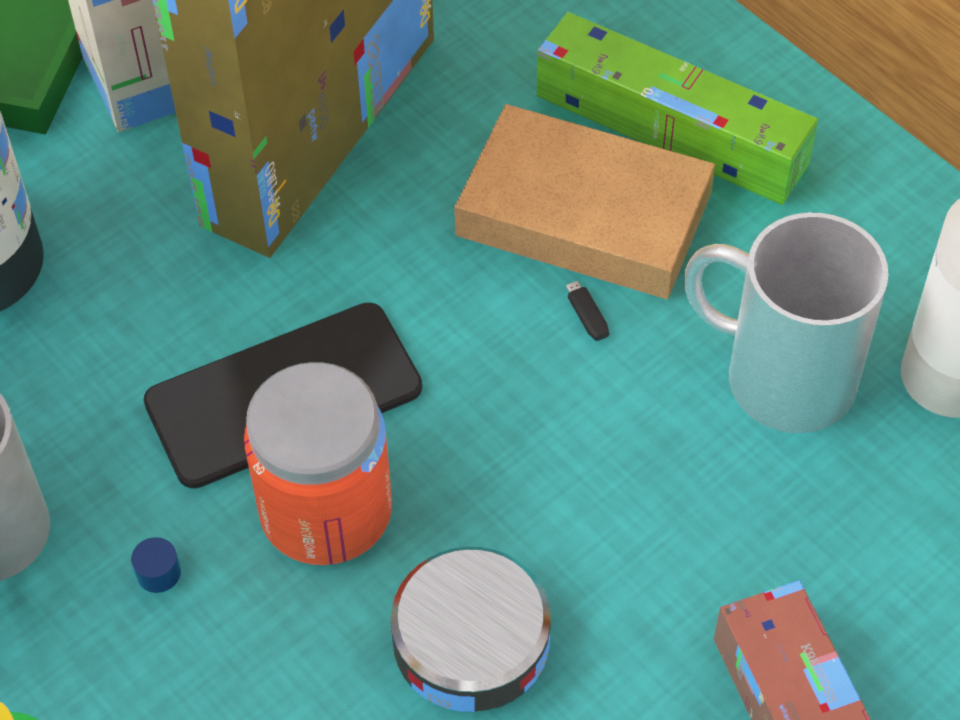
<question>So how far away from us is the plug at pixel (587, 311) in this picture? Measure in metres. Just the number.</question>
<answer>1.19</answer>
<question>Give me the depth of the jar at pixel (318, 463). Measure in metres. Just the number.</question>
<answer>1.02</answer>
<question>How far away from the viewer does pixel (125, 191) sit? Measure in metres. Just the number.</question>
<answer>1.26</answer>
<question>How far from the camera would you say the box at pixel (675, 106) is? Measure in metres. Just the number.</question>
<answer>1.23</answer>
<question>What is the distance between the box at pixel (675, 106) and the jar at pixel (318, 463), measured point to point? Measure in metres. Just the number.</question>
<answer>0.36</answer>
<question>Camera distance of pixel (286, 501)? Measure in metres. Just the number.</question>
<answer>1.05</answer>
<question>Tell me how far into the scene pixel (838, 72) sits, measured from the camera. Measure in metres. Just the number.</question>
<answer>1.71</answer>
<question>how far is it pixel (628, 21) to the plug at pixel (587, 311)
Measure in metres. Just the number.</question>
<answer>0.25</answer>
